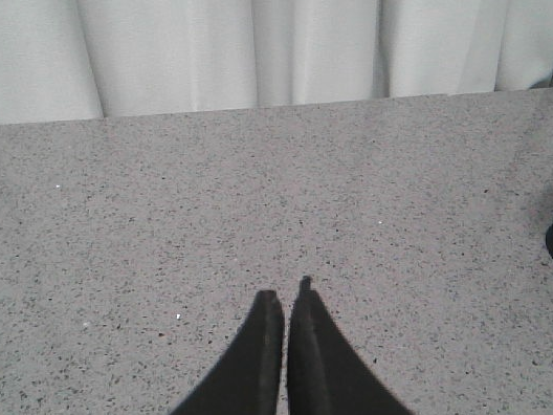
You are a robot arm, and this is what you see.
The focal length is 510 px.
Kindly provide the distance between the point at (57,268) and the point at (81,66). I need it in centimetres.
21.6 centimetres
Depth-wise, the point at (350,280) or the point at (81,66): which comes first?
the point at (350,280)
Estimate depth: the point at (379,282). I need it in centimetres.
36.3 centimetres
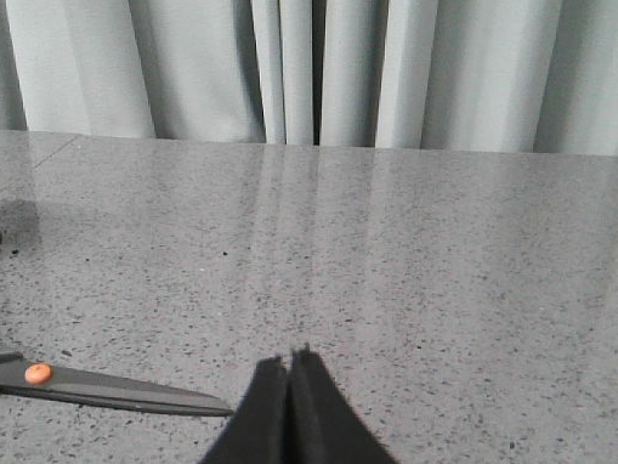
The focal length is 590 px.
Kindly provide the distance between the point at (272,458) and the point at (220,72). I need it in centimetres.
57.6 centimetres
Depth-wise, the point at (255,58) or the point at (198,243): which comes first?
the point at (198,243)
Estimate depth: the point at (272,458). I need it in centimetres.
7.7 centimetres
